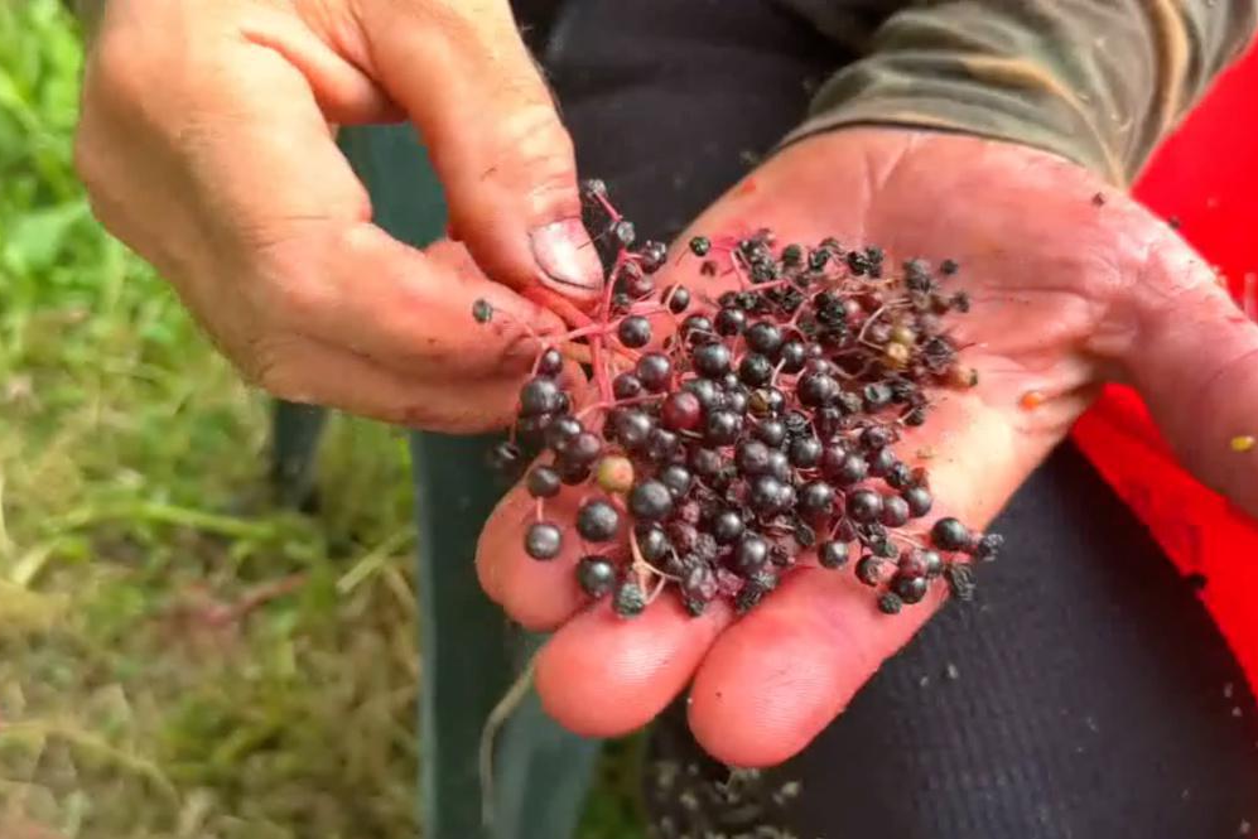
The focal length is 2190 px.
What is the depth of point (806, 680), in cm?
42.2
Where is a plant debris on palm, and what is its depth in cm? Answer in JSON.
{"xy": [743, 422], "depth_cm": 42.2}
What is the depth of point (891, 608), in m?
0.429
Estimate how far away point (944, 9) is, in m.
0.525
